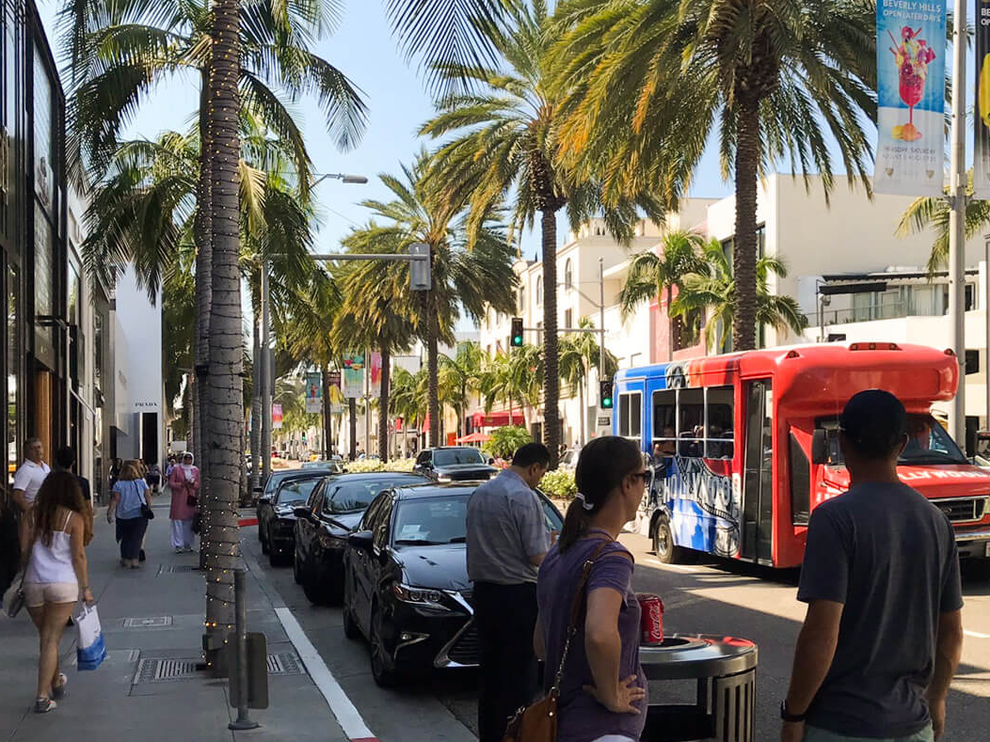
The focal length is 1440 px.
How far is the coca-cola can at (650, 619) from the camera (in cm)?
446.9
